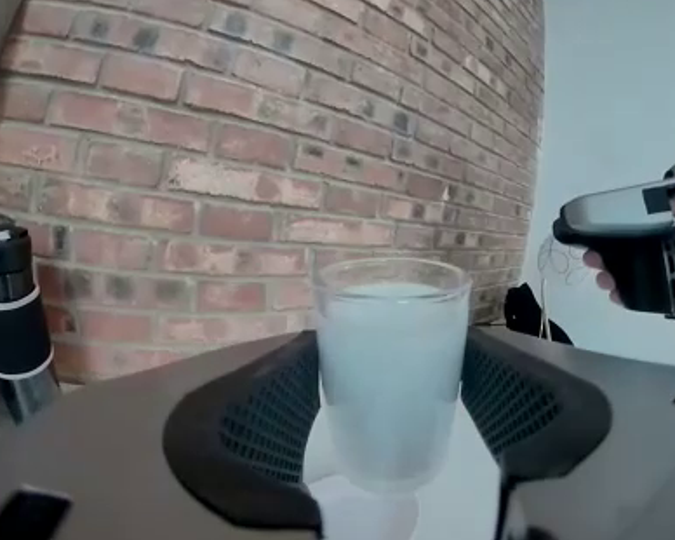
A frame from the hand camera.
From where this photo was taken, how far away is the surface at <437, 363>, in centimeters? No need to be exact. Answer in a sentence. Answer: The surface at <437, 363> appears at a camera distance of 8 centimeters.
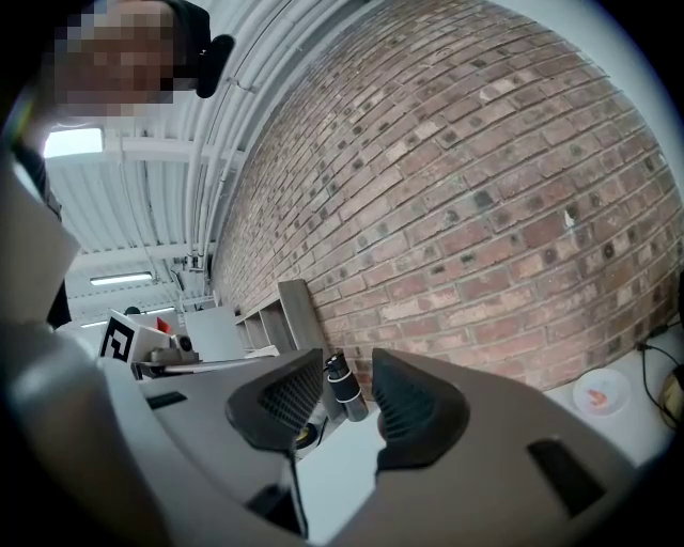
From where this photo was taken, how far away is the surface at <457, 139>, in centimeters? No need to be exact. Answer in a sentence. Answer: The surface at <457, 139> appears at a camera distance of 28 centimeters.
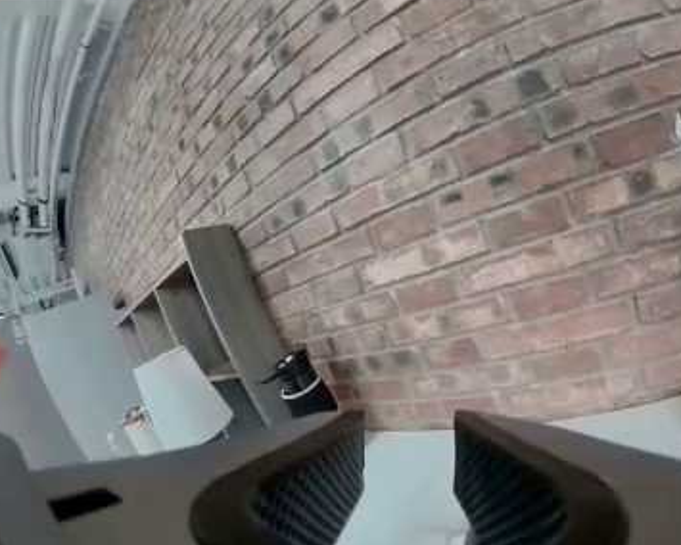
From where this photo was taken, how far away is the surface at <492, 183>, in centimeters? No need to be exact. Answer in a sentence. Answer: The surface at <492, 183> appears at a camera distance of 36 centimeters.
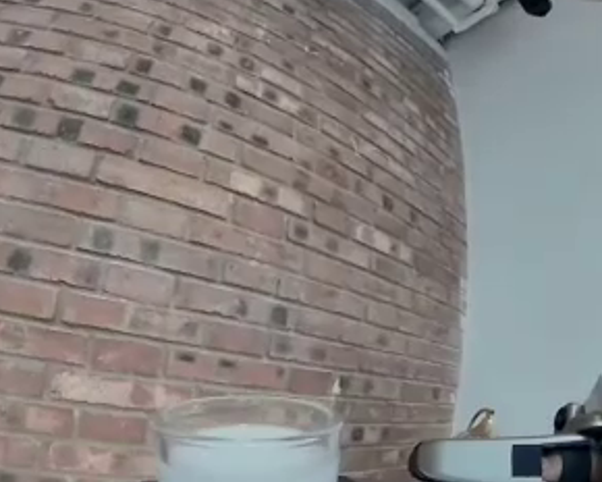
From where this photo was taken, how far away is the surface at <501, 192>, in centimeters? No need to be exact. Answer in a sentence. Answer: The surface at <501, 192> appears at a camera distance of 109 centimeters.
